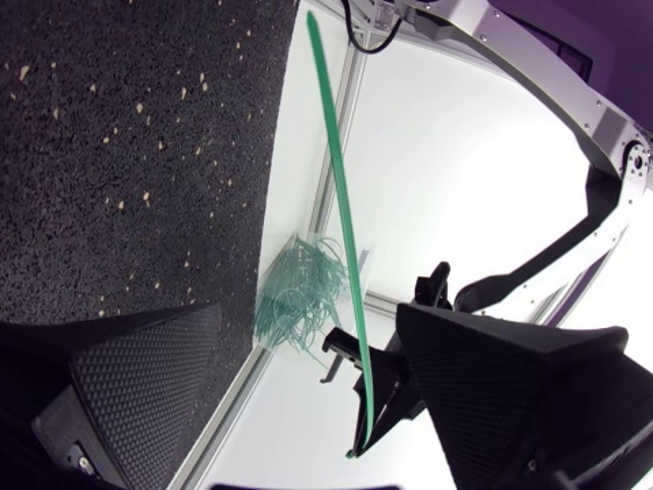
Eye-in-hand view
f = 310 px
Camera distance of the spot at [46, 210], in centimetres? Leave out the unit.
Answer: 9.7
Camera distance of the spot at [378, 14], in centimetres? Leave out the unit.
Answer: 47.7
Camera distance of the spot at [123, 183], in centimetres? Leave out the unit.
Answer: 14.4
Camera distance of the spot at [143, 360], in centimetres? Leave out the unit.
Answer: 6.3
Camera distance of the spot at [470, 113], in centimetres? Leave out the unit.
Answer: 58.9
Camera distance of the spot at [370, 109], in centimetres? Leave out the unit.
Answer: 65.0
